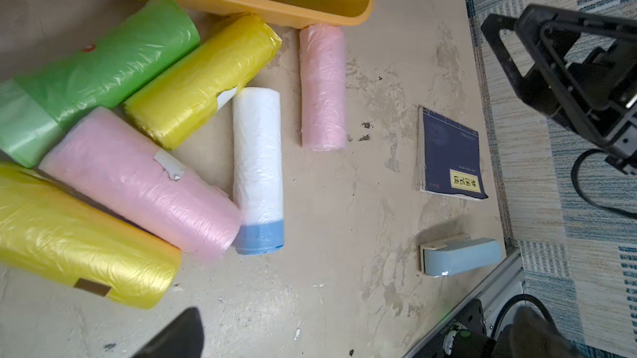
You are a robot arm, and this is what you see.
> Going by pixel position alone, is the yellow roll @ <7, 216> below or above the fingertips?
Above
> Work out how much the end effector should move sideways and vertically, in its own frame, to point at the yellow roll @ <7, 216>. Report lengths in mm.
Left 201 millimeters; down 30 millimeters
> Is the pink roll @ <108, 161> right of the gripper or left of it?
Left
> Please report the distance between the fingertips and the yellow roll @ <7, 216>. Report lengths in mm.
219 millimeters
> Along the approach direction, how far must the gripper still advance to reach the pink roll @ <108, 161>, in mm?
119 millimeters
